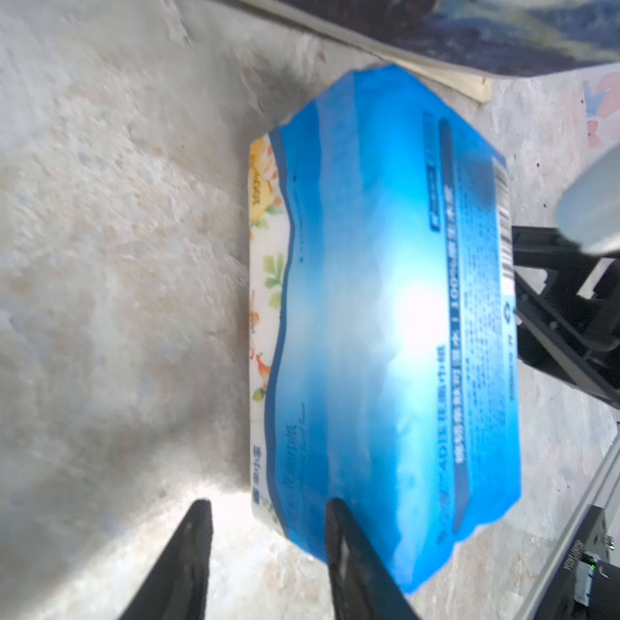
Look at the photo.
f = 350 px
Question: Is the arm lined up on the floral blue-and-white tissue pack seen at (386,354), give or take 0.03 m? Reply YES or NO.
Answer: NO

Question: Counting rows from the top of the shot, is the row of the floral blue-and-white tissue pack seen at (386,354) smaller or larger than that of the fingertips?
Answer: smaller

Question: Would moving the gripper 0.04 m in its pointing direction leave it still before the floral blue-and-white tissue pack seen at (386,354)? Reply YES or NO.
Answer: NO

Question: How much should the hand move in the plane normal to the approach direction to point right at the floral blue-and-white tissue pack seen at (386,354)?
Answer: right 0.031 m, up 0.038 m

